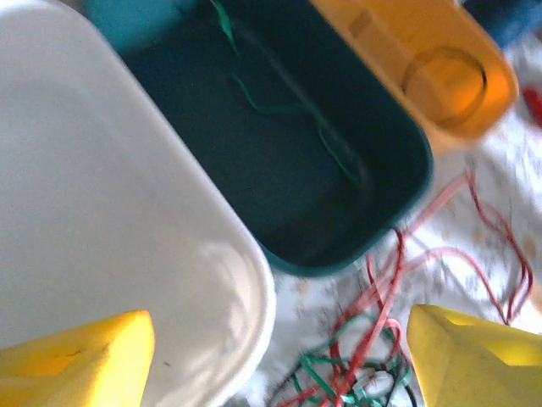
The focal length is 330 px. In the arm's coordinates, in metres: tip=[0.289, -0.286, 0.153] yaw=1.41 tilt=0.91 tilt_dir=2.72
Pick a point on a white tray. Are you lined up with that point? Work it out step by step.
White tray: at (117, 225)
Spot straight below the gripper: (214, 339)
Offset right in the image ≈ -0.068 m
Offset up in the image ≈ 0.068 m
Image right, in the arm's axes = (cos(yaw), sin(yaw)) = (cos(1.41), sin(1.41)) = (0.160, 0.987)
Image up, in the arm's axes = (-sin(yaw), cos(yaw)) = (-0.987, 0.160)
Move = offset right × image right + offset up × image up = -0.068 × (0.160, 0.987) + 0.068 × (-0.987, 0.160) = (-0.078, -0.056) m
New position = tip + move = (0.289, -0.286) + (-0.078, -0.056) = (0.211, -0.342) m
Distance to move = √((-0.078)² + (-0.056)²) = 0.096 m
Lined up (within 0.02 m)? 0.096 ≥ 0.02, so no
